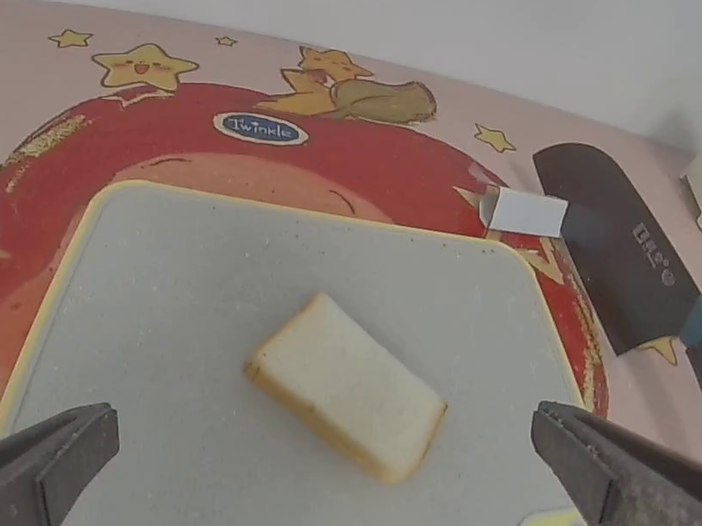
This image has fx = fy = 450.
<question>Next: overall length of the bread @ (318, 367).</question>
<answer>3.0 in.</answer>
<question>How far is the grey cutting board @ (226, 523) located from the bread @ (318, 367)?</question>
<answer>2.7 in.</answer>
